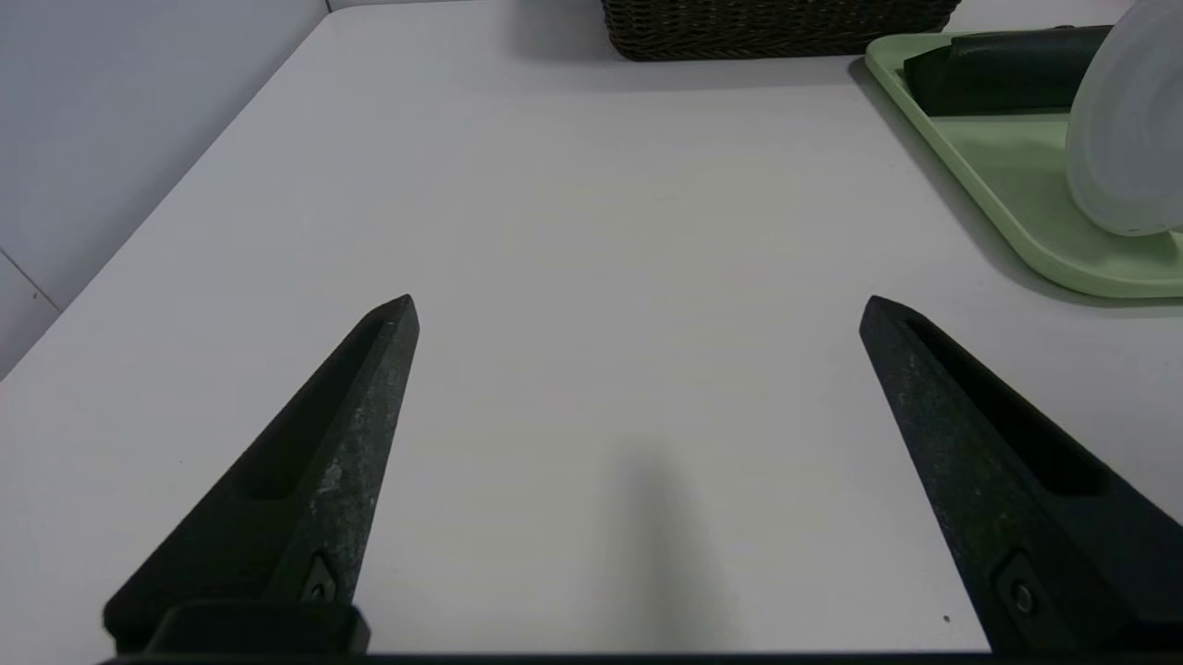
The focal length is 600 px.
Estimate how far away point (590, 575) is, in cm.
18.0
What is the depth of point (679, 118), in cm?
37.0
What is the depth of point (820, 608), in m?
0.170
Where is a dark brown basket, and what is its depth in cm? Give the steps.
Position in the image: (659, 29)
Edge pixels: (608, 30), (938, 30)
Span in pixels = 938 - 608 = 330 px
Physical span ≈ 23.0 cm
Depth = focal length · physical span / span in pixels = 600 · 23.0 / 330 = 41.8 cm
